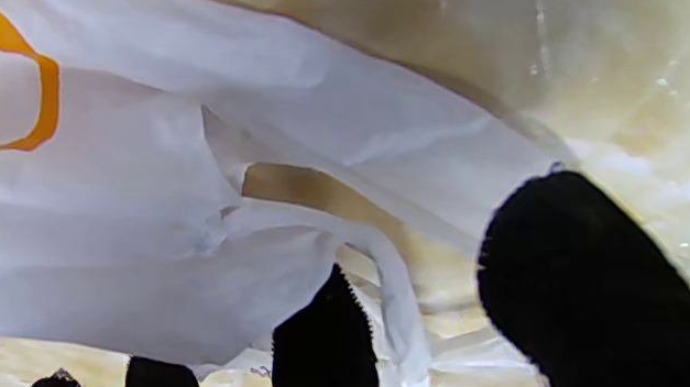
Tell me the distance from the viewpoint to the surface at x=653, y=142. Answer in a sentence. -> From where the picture was taken, the surface at x=653, y=142 is about 136 millimetres away.
The surface at x=416, y=220 is how far from the surface at x=413, y=96? Answer in a sentence. -> A straight line from the surface at x=413, y=96 to the surface at x=416, y=220 would be 32 millimetres long.
what depth is the surface at x=105, y=13 at
Tell me briefly. -> The depth of the surface at x=105, y=13 is 103 millimetres.
Relative to the camera, is the surface at x=413, y=96 nearer than the surface at x=368, y=230? Return a boolean. -> true
Camera-to-surface at x=686, y=10 range? Answer in a sentence. -> Judging by eye, the surface at x=686, y=10 is 115 millimetres from the camera.
Estimate the camera's range to the surface at x=416, y=220. Answer in a sentence. -> The image puts the surface at x=416, y=220 at a depth of 142 millimetres.
How far back from the lens is the surface at x=541, y=63? Answer in a sentence. -> The range from the camera to the surface at x=541, y=63 is 122 millimetres.
Give the 3D distance separating the surface at x=368, y=230 and the surface at x=541, y=63. Answer in a sentence. -> A straight line from the surface at x=368, y=230 to the surface at x=541, y=63 would be 49 millimetres long.
